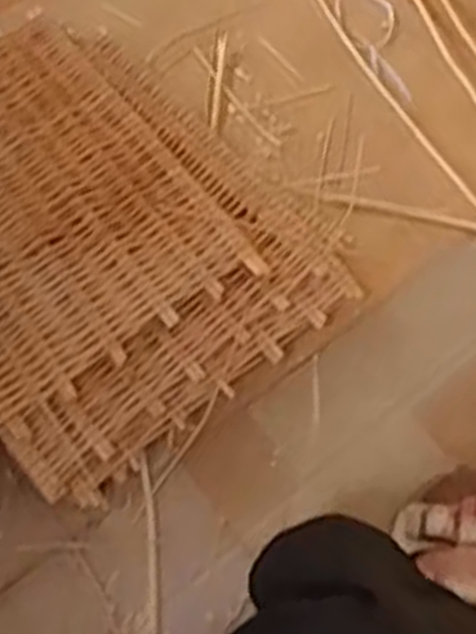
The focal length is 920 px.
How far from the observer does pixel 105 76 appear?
992 millimetres

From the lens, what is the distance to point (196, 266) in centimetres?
88.0

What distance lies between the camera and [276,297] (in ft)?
2.95

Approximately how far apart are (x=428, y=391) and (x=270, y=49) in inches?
17.37

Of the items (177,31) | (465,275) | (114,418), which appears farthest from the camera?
(177,31)

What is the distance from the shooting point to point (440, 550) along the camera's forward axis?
81.3cm

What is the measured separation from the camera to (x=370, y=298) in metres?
0.95

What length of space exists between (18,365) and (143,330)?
0.12 m

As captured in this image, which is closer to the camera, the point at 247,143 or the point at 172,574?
the point at 172,574

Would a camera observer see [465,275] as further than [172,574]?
Yes

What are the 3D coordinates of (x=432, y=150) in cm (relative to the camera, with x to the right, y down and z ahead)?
(21.5, -18.5, 101.2)

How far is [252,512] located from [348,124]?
0.44 m

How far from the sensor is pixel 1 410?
82.1cm

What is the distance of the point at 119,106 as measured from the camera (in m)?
0.97

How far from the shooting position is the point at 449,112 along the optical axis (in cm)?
105.6

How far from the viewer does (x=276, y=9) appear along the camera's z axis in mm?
1098

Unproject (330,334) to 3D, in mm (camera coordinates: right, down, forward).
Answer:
(91, 14, 930)

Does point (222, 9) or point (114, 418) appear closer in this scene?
point (114, 418)

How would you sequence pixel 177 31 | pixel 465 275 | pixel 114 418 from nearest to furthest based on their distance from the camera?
pixel 114 418 → pixel 465 275 → pixel 177 31

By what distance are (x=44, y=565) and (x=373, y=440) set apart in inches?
12.42

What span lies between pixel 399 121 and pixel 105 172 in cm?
34.3

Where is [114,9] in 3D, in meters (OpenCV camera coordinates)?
(-0.150, -0.372, 1.068)

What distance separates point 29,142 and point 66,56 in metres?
0.13
